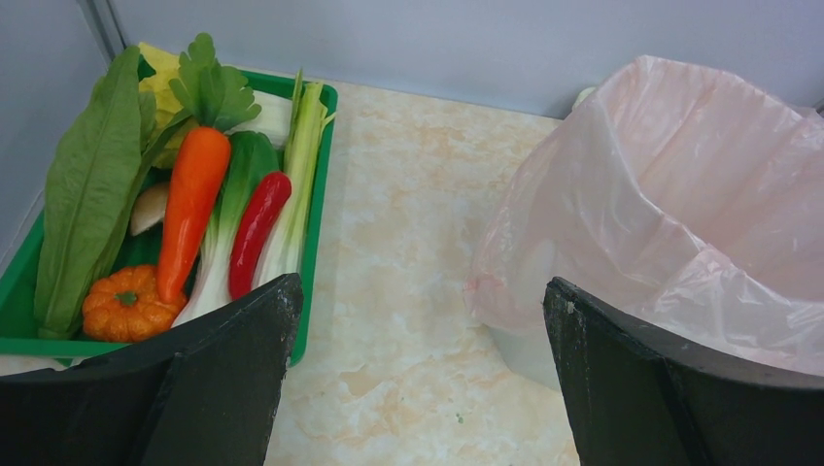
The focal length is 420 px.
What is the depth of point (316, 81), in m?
0.651
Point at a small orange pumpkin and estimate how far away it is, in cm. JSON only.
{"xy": [126, 303], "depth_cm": 35.0}
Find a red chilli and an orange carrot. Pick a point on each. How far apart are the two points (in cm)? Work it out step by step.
Red chilli: at (255, 231), depth ≈ 39.3 cm
Orange carrot: at (194, 209), depth ≈ 37.9 cm
Offset across the image ≈ 5.4 cm
Depth offset = 39.3 - 37.9 = 1.4 cm
Total distance = √(offset across the image² + depth offset²) = √(5.4² + 1.4²) = 5.6 cm
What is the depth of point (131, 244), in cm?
41.7
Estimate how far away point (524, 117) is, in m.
0.713
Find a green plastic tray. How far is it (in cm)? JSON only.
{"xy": [321, 194], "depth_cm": 46.1}
